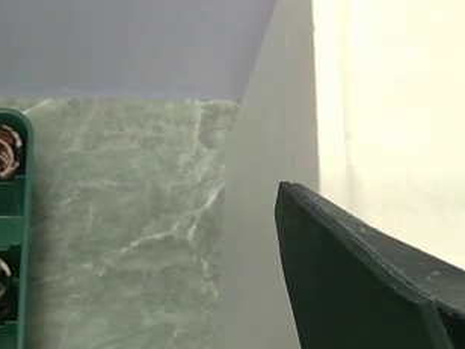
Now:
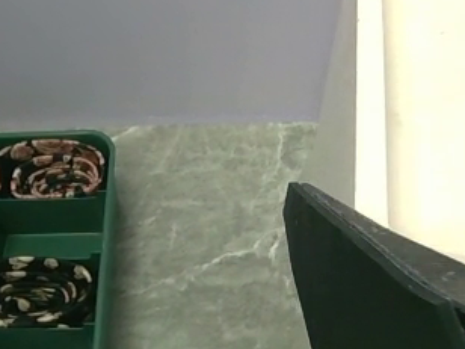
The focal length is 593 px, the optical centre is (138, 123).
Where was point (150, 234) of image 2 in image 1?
[66, 217]
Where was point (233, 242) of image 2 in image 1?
[151, 224]
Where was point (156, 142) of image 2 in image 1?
[71, 117]
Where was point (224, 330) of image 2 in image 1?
[143, 315]
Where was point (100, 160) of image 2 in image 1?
[17, 142]
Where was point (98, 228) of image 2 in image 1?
[14, 214]
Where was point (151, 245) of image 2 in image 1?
[68, 228]
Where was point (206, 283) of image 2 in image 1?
[124, 267]
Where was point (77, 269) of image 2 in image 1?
out of view
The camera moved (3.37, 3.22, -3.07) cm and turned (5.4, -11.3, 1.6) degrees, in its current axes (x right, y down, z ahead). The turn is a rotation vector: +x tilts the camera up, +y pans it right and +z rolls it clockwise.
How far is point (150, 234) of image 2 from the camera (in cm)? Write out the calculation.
In image 1: (66, 217)
Lens distortion: small
Corrected for the turn = (66, 217) rotated by (-5.4, 11.3, -1.6) degrees = (187, 275)
Parallax in y = 275 - 234 = 41 px
Pixels from centre = 275 - 123 = 152 px
Depth = (focal length * move down - pixels from centre * move ahead) / parallax = (593 * 3.22 - 152 * (-3.07)) / 41 = (1909.46 - (-466.64)) / 41 = 2376.1 / 41 = 58.0 cm
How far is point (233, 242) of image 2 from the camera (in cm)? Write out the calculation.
In image 1: (151, 224)
Lens distortion: small
Corrected for the turn = (151, 224) rotated by (-5.4, 11.3, -1.6) degrees = (276, 284)
Parallax in x = 276 - 233 = 43 px
Pixels from centre = 276 - 138 = 138 px
Depth = (focal length * move right - pixels from centre * move ahead) / parallax = (593 * 3.37 - 138 * (-3.07)) / 43 = (1998.41 - (-423.66)) / 43 = 2422.07 / 43 = 56.3 cm
